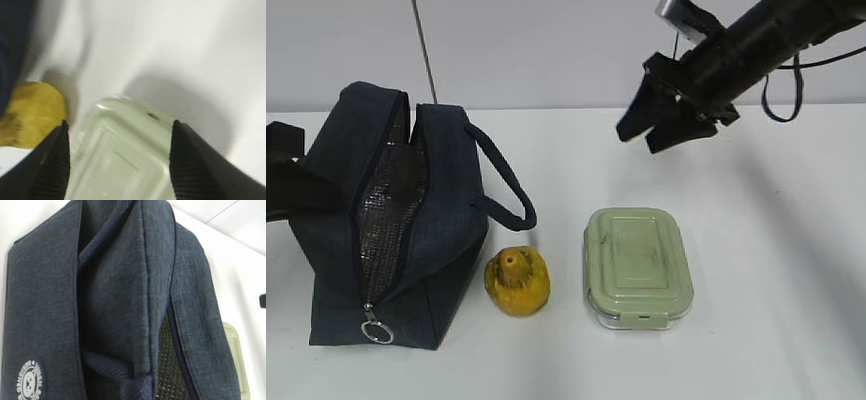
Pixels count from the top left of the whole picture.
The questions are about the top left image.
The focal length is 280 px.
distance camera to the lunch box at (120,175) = 21.8 cm
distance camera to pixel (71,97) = 31.6 cm
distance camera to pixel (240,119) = 22.4 cm
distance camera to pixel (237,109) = 22.4 cm
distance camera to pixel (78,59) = 30.5 cm
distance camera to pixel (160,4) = 24.8 cm
